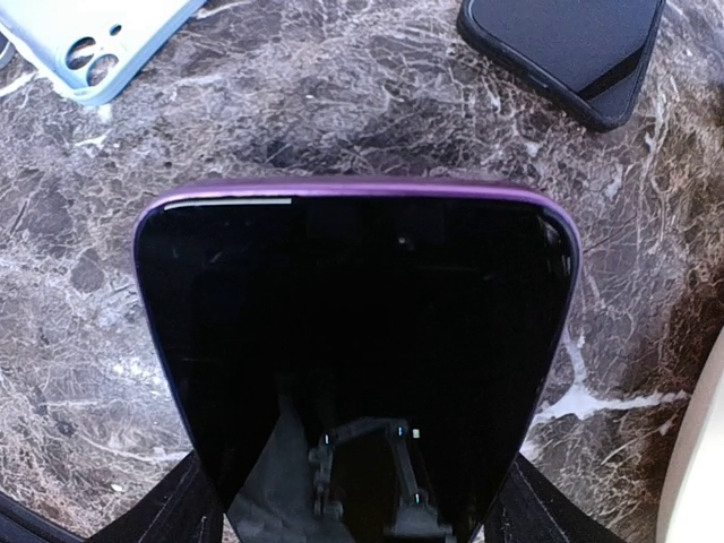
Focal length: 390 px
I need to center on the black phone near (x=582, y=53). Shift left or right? right
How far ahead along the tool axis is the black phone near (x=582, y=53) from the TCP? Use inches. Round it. 3
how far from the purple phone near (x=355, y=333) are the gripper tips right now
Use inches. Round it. 2
